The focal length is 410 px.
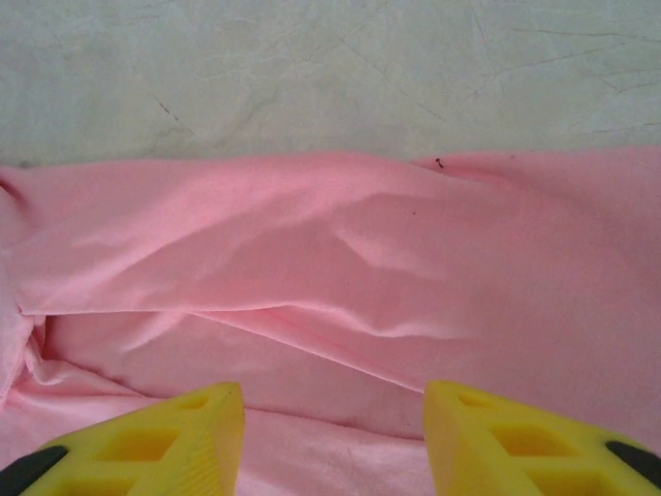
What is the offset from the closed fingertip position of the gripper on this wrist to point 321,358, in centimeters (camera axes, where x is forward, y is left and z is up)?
(8.2, 0.3, -1.2)

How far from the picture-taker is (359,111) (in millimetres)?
173

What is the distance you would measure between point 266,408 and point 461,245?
0.11 m

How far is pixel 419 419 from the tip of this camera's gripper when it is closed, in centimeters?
8.0

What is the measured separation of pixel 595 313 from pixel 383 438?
0.09 m

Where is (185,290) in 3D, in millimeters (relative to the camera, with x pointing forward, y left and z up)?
(205, 71, -21)

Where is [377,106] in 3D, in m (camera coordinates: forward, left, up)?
(0.170, -0.022, 0.060)

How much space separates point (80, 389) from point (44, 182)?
12.8cm

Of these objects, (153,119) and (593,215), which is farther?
(153,119)

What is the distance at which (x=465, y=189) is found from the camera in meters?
0.15

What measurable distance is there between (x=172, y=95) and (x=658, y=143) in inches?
8.36

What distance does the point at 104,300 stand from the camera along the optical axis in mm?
224

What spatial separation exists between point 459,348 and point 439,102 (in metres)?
0.10

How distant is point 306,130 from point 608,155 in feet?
0.38

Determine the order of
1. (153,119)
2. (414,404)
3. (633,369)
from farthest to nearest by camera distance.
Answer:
(153,119) > (414,404) > (633,369)

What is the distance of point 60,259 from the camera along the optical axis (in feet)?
0.78

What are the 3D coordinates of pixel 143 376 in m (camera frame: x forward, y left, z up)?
(0.213, 0.097, -0.067)

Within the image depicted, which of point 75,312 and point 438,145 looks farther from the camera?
point 75,312

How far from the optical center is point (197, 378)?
0.20 meters

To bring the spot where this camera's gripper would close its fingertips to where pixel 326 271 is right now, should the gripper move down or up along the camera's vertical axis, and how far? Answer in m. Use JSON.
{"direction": "up", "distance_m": 0.026}

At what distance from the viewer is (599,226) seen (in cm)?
13.7

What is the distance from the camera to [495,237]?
150 mm

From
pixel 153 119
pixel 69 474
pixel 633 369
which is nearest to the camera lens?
pixel 69 474

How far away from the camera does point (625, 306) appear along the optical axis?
13.3 centimetres

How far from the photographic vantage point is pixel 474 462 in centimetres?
6.3

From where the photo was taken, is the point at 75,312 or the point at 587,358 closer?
the point at 587,358

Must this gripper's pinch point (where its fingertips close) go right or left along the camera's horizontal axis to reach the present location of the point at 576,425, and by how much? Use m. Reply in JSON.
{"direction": "right", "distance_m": 0.041}
